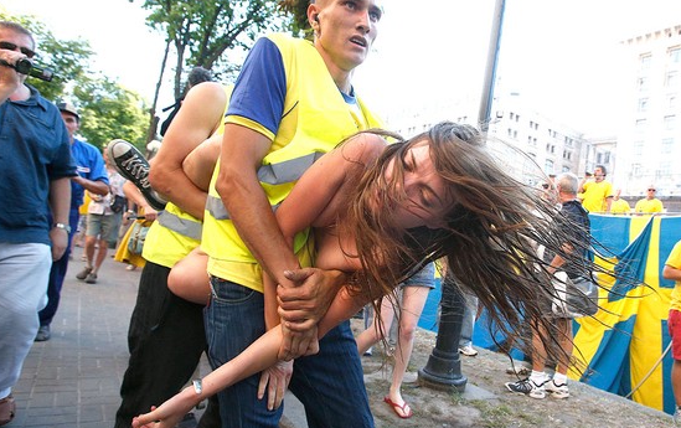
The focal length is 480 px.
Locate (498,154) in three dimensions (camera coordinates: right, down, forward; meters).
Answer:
(0.48, -0.18, 1.46)

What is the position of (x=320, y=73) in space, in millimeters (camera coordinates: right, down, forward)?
(-65, -465, 1602)

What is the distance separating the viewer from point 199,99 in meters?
2.13

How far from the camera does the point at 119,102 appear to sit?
33.7 metres

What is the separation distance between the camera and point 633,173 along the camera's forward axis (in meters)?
55.4

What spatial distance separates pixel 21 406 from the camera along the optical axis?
3.22 m

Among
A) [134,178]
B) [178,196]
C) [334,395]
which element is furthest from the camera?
[134,178]

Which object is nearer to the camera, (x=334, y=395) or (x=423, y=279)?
(x=334, y=395)

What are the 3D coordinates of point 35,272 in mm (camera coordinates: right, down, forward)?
(-1760, 336, 2833)

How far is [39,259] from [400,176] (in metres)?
2.48

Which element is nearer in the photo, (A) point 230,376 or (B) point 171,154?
(A) point 230,376

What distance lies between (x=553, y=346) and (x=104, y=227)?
24.2 feet

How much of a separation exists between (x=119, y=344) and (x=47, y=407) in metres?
1.62

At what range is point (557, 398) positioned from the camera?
431 centimetres

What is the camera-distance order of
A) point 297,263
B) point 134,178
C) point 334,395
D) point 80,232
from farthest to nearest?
point 80,232 > point 134,178 > point 334,395 > point 297,263

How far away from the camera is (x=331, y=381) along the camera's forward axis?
1.70 meters

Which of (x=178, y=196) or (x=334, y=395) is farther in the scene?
(x=178, y=196)

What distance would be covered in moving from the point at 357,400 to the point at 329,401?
0.33ft

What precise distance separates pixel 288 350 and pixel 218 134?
36.1 inches

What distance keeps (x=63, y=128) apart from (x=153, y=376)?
6.68ft

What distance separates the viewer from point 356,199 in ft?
4.46

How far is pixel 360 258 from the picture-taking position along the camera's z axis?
138 cm

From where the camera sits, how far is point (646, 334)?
5858 millimetres
